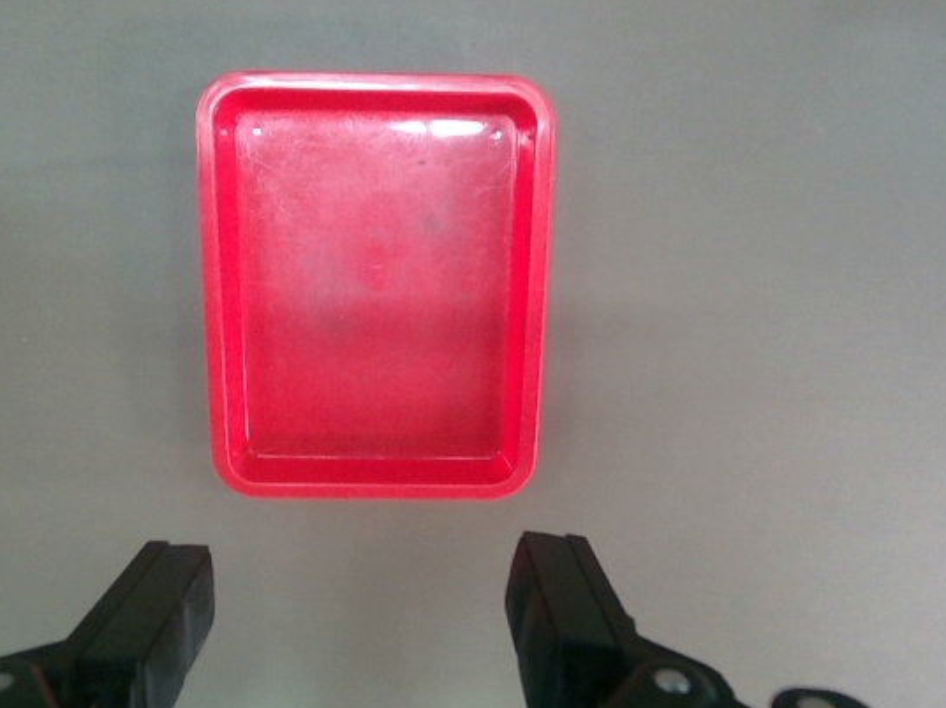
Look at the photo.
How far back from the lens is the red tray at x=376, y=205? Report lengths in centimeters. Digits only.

54.2

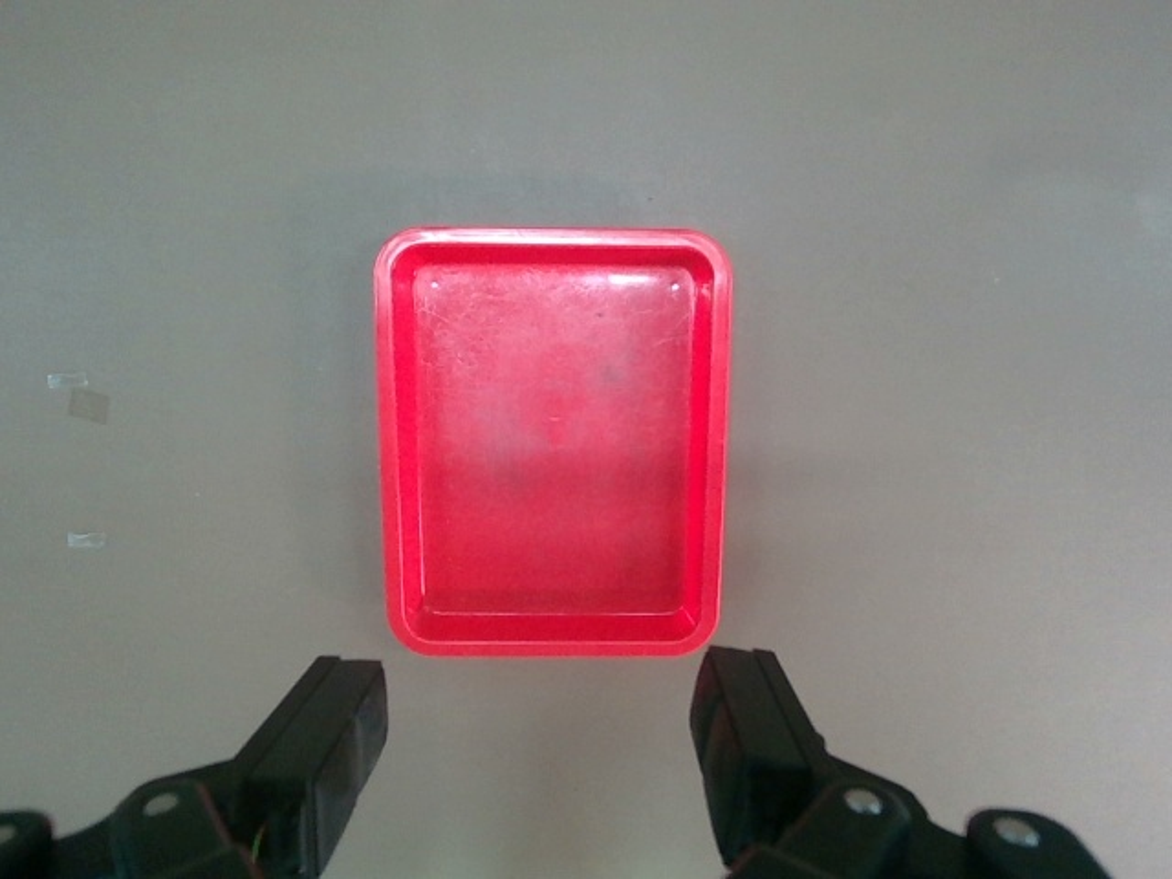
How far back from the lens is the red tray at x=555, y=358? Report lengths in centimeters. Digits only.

56.1

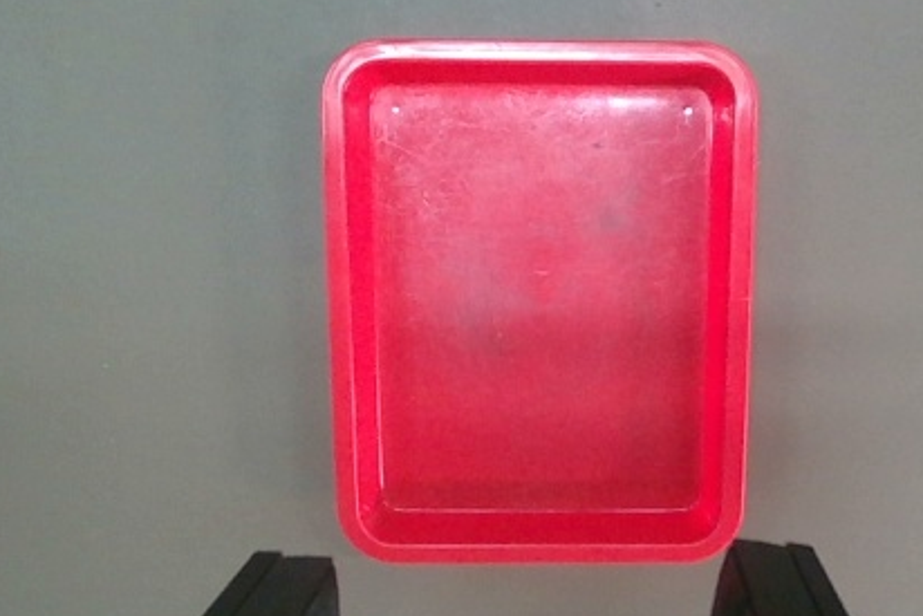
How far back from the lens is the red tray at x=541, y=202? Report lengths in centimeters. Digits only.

56.4

